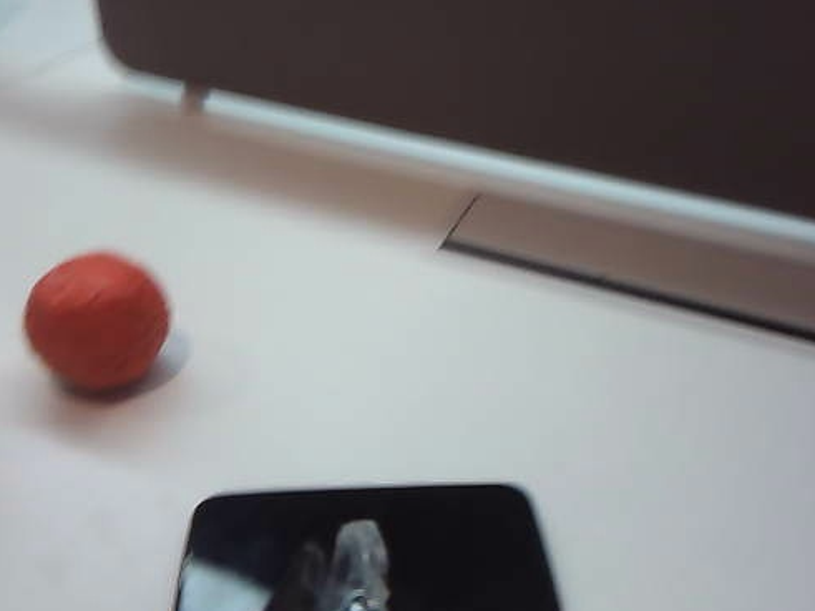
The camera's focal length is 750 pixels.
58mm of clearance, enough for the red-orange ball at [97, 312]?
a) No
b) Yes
a)
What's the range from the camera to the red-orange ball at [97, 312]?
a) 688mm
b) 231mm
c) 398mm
c)
